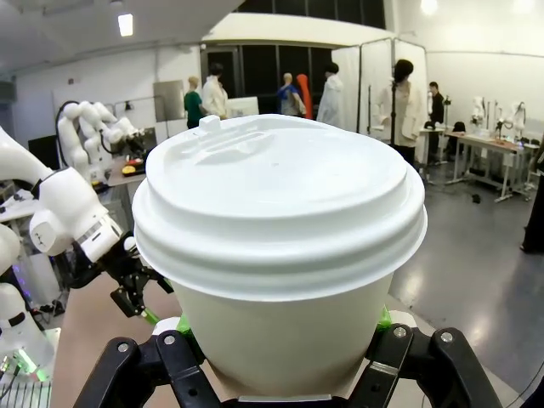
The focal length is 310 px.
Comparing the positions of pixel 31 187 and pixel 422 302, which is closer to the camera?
pixel 31 187

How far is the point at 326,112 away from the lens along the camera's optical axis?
3.491 metres

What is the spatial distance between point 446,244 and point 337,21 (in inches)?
234.88

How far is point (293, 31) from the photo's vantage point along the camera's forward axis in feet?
19.910

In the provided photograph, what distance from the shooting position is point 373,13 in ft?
21.071

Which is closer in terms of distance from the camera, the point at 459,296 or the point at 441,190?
the point at 459,296

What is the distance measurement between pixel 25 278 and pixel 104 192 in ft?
3.135

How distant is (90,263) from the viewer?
488 mm

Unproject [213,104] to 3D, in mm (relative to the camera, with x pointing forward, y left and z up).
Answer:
(4128, 816, 1490)

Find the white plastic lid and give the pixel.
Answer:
[276,191]

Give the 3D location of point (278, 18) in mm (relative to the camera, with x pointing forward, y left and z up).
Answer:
(5860, -139, 4208)

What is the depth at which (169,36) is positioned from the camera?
5131 millimetres

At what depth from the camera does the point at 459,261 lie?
244.9 cm

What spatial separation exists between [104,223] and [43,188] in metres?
0.140

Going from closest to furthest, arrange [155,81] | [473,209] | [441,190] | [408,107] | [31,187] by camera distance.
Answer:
[31,187]
[408,107]
[473,209]
[441,190]
[155,81]

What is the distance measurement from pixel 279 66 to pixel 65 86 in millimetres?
4533

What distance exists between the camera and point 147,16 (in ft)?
11.494

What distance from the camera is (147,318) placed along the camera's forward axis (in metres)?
0.538
